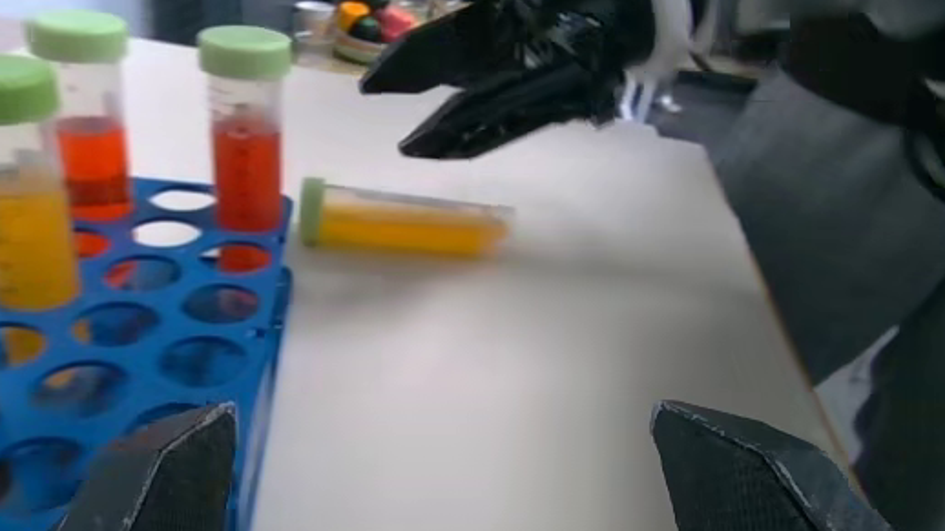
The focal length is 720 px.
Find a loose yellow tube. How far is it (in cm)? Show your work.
Pixel: (411, 225)
Opposite edges: (398, 253), (407, 195)
Apparent span = √((407 − 398)² + (253 − 195)²) = 59 px
Physical span ≈ 3.1 cm
Depth = focal length × physical span ÷ apparent span = 720 × 3.1 ÷ 59 = 37.8 cm
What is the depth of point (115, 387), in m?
0.222
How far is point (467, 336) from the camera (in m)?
0.329
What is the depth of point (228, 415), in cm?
10.2
